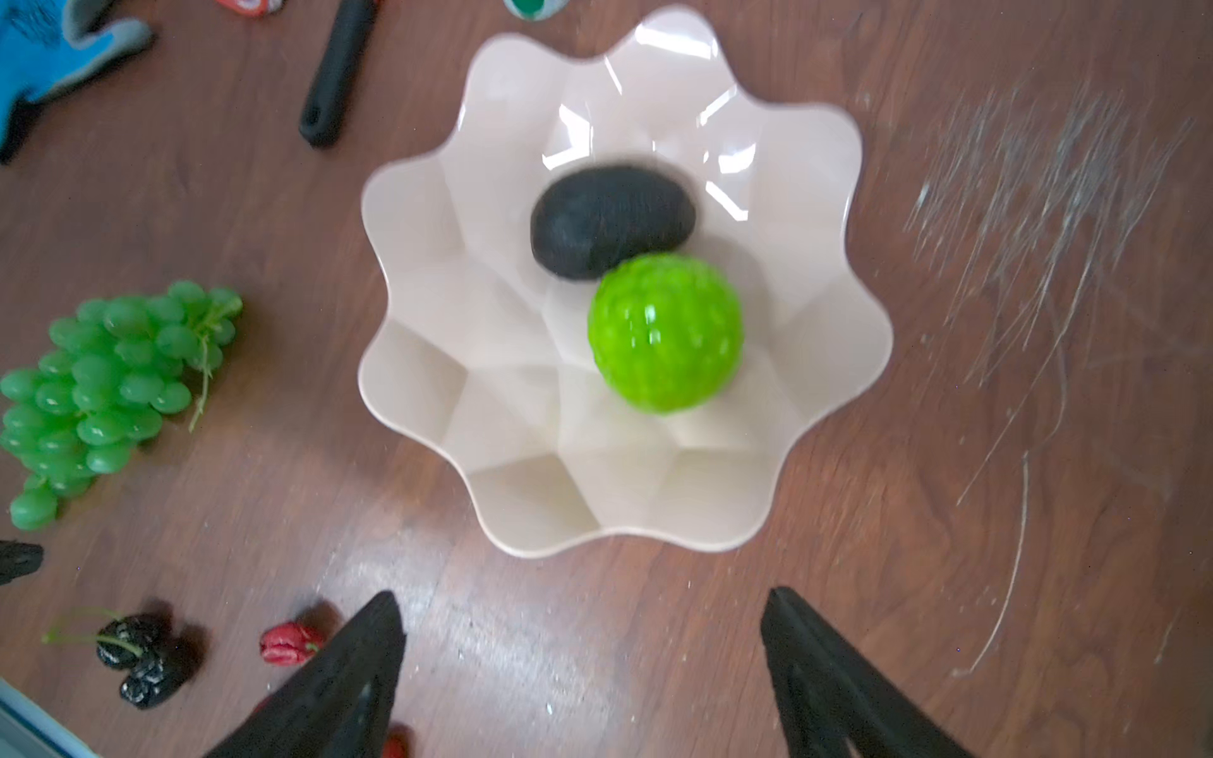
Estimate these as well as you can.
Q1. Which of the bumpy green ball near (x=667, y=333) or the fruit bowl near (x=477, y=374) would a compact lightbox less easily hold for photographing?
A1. the fruit bowl

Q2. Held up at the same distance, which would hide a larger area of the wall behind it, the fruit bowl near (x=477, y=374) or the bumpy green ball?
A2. the fruit bowl

